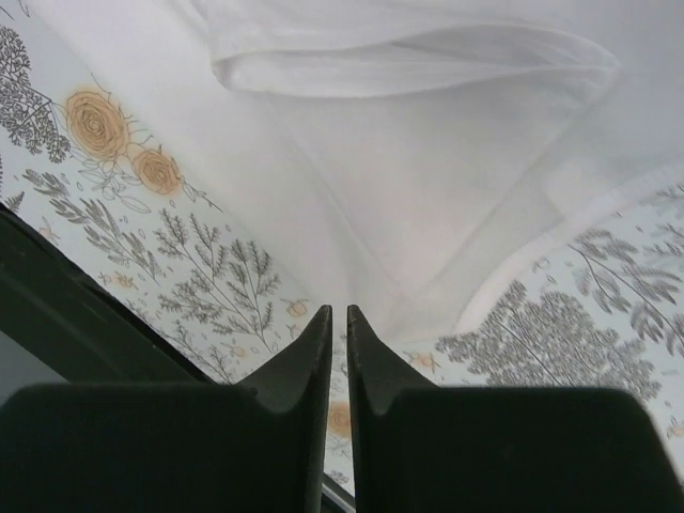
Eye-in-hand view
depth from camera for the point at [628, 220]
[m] 0.20 meters
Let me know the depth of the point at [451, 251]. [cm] 23 centimeters
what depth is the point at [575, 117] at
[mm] 183 millimeters
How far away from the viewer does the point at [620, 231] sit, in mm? 204 millimeters
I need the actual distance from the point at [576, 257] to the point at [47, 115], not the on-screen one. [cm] 31 centimeters
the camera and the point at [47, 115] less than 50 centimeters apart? yes
